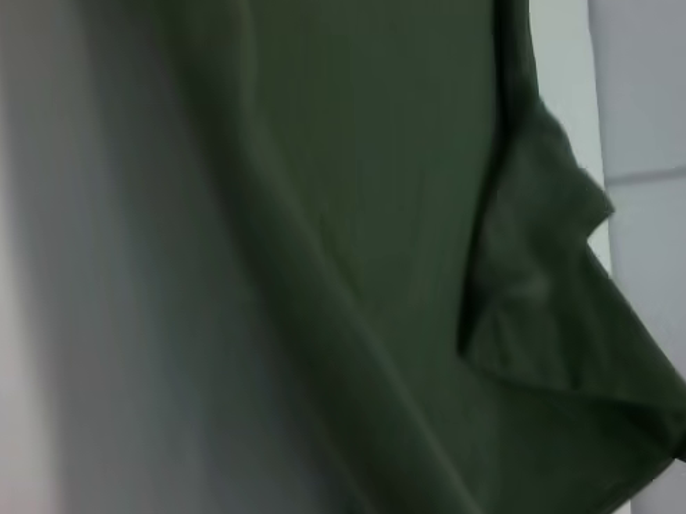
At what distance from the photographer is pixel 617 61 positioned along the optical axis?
0.938 meters

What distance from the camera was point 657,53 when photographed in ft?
3.020

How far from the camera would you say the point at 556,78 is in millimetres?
752

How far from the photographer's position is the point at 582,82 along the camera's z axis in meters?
0.876

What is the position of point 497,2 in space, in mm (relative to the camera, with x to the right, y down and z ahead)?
(106, -175, 595)

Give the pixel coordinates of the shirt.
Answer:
[403, 224]

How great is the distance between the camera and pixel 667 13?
36.32 inches

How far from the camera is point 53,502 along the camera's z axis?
8.71 inches

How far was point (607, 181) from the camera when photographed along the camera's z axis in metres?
0.927

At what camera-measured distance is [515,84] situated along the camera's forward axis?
597 millimetres
